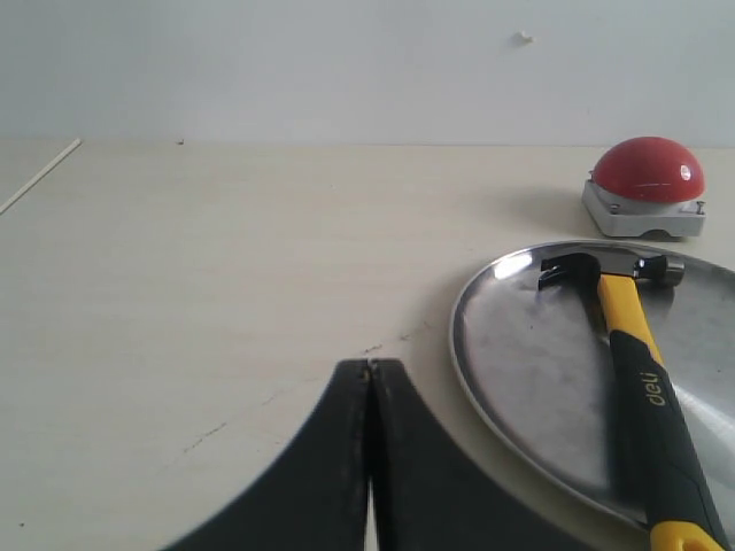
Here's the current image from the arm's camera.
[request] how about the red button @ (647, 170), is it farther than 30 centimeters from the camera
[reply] Yes
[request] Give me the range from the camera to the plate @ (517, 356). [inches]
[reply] 14.7 inches
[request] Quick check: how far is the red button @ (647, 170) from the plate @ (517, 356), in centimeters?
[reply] 22.1 centimeters
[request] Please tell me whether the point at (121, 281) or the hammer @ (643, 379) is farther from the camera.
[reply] The point at (121, 281)
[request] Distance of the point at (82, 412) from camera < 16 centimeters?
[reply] No
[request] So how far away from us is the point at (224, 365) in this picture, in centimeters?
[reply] 36.8 centimeters
